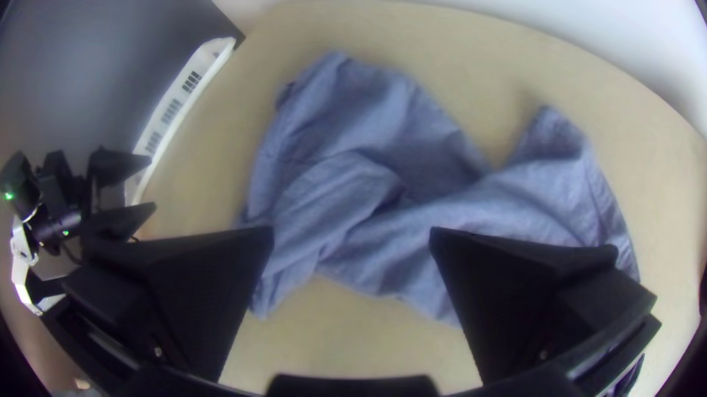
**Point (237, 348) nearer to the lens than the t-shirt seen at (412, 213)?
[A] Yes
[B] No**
[B] No

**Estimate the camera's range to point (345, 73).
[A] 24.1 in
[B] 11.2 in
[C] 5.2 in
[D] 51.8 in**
[B] 11.2 in

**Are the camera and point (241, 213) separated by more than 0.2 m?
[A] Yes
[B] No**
[A] Yes

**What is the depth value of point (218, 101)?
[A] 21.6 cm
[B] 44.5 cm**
[B] 44.5 cm

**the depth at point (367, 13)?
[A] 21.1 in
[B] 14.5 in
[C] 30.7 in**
[B] 14.5 in

